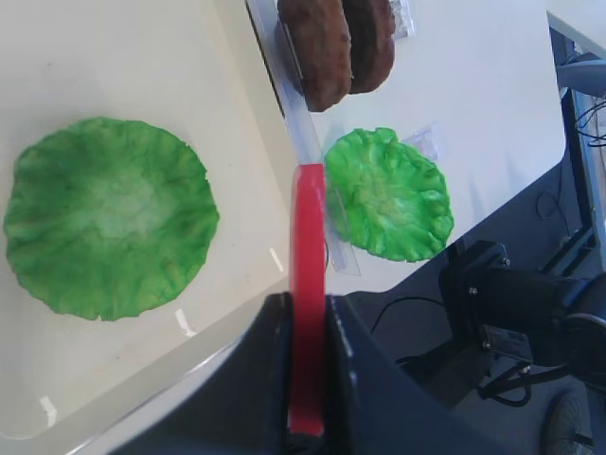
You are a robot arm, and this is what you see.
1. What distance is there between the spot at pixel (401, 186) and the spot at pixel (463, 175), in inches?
7.4in
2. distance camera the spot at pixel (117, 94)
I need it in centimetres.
29.3cm
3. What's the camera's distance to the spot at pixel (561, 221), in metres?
2.108m
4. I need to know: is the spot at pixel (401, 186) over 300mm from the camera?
yes
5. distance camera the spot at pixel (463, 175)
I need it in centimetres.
51.6cm
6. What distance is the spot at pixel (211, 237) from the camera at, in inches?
12.2in
